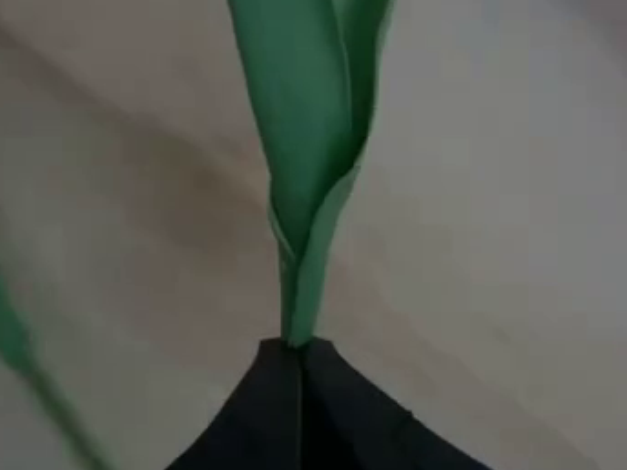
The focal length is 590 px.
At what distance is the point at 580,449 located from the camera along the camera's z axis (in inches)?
7.46

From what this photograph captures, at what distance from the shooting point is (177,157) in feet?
0.52

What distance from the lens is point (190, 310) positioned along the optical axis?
158 millimetres

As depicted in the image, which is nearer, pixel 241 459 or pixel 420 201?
pixel 241 459

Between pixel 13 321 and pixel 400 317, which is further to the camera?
pixel 400 317

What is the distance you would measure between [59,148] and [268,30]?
0.244ft

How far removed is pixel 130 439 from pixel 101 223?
0.192 feet

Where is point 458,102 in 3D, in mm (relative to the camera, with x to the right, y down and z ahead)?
(42, -39, 185)

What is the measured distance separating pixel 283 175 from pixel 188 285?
0.199 ft

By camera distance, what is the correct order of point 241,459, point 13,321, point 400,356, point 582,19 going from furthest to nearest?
point 582,19, point 400,356, point 13,321, point 241,459

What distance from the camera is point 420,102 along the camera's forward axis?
0.18 meters

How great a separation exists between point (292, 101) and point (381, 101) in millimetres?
74

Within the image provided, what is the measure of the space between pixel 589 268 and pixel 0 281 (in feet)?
0.57

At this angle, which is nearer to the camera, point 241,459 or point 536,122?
point 241,459

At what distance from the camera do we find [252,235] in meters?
0.16

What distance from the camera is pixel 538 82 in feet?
0.63

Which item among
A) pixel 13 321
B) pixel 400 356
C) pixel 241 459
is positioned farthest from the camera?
pixel 400 356

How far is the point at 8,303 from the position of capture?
5.69 inches

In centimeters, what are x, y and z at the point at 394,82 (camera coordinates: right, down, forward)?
(2.3, -4.4, 17.9)

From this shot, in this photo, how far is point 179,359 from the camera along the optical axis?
156 millimetres

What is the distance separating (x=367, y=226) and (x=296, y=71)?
7.3cm

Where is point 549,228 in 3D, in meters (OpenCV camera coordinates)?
(0.071, -0.002, 0.191)

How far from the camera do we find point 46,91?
0.15 m
